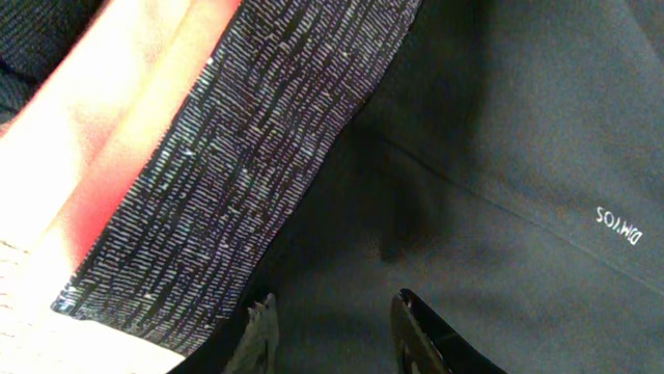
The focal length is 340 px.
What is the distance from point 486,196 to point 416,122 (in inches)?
1.81

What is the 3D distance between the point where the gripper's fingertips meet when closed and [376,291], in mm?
31

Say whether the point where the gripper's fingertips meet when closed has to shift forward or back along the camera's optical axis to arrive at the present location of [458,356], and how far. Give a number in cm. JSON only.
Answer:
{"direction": "back", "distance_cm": 3.7}

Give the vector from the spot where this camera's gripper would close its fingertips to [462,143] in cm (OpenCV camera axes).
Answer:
(5.0, -5.1, 3.4)

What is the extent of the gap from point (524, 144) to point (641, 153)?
70 millimetres

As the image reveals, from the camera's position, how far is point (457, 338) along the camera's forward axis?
65 millimetres

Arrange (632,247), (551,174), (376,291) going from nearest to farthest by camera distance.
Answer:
(376,291)
(551,174)
(632,247)

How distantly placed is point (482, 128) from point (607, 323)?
5.21 inches

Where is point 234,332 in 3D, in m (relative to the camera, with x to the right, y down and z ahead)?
(-0.020, 0.029, 0.067)

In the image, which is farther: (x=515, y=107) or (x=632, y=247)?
(x=632, y=247)

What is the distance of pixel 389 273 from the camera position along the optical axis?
4.87 inches

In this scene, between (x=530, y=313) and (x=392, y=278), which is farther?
(x=530, y=313)

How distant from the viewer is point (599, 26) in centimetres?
13.6

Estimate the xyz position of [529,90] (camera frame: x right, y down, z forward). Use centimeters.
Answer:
(7.8, -3.9, 13.5)

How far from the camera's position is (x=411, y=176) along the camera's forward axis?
0.405 feet

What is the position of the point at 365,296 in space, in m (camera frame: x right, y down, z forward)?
(0.011, 0.039, 0.120)

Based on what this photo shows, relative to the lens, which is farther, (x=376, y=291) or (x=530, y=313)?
(x=530, y=313)

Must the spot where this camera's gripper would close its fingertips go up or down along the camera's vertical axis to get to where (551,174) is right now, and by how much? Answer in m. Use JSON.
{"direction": "up", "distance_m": 0.040}

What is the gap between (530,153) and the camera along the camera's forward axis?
0.457ft

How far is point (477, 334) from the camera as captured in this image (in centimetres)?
14.5

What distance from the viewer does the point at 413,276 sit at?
0.128m

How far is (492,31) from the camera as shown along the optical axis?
121 mm

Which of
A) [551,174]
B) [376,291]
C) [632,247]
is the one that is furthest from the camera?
[632,247]

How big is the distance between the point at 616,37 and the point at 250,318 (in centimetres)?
17.9

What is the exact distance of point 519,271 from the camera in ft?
0.488

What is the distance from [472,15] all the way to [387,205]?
2.85 inches

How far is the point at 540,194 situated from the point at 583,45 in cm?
6.4
